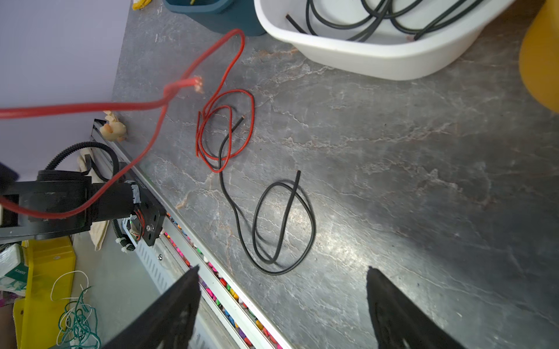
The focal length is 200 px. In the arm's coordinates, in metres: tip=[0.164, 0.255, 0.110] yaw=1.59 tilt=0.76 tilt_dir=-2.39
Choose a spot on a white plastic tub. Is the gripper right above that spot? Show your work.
White plastic tub: pixel (391, 57)
Where the gripper would land: (338, 233)
Gap right in the image: about 0.049 m
Gap up in the image: about 0.105 m
Image right, in the arm's axes = (cos(yaw), sin(yaw)) = (cos(1.59), sin(1.59)) = (-0.019, 1.000)
Image up, in the arm's axes = (-sin(yaw), cos(yaw)) = (-1.000, -0.019)
Move = gap right * image right + gap up * image up = 0.049 * (-0.019, 1.000) + 0.105 * (-1.000, -0.019) = (-0.106, 0.047) m
Target = tip + move = (0.164, 0.255) + (-0.106, 0.047) = (0.058, 0.302) m
Distance to move = sqrt((-0.106)^2 + 0.047^2) = 0.116 m
Lined up (within 0.02 m)? 0.116 >= 0.02, so no
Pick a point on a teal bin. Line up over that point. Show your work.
Teal bin: pixel (222, 15)
Where the gripper would land: (338, 233)
Gap right in the image: about -0.091 m
Gap up in the image: about 0.195 m
Image right, in the arm's axes = (cos(yaw), sin(yaw)) = (cos(1.59), sin(1.59)) = (-0.019, 1.000)
Image up, in the arm's axes = (-sin(yaw), cos(yaw)) = (-1.000, -0.019)
Move = gap right * image right + gap up * image up = -0.091 * (-0.019, 1.000) + 0.195 * (-1.000, -0.019) = (-0.193, -0.095) m
Target = tip + move = (0.164, 0.255) + (-0.193, -0.095) = (-0.029, 0.160) m
Distance to move = sqrt((-0.193)^2 + (-0.095)^2) = 0.215 m
Lined up already (within 0.02 m)? 0.215 >= 0.02, so no
